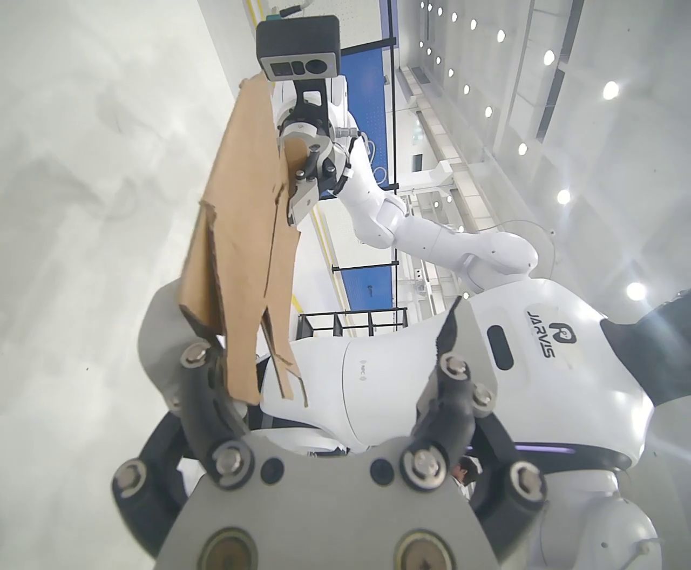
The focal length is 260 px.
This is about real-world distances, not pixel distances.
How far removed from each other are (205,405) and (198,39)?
62.0 cm

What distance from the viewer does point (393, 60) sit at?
7.599ft

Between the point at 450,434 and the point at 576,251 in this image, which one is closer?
the point at 450,434

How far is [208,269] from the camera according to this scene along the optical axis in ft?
0.295

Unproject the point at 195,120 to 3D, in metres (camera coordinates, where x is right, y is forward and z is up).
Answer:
(-0.223, 0.410, 0.279)

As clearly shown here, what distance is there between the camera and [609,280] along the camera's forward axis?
10.585 feet

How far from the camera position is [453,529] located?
0.048 meters

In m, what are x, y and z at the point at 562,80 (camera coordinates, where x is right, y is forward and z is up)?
(3.382, 3.370, 3.039)

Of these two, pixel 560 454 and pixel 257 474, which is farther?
pixel 560 454

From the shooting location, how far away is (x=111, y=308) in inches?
10.04

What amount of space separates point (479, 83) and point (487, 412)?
694.0cm

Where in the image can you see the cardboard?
(244, 242)

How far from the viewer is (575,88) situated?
322.1cm

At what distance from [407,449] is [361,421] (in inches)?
17.46

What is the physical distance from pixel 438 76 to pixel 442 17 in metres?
1.111

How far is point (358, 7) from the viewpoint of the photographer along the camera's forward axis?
2033 mm

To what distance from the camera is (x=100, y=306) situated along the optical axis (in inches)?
9.57

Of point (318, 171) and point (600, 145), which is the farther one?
point (600, 145)
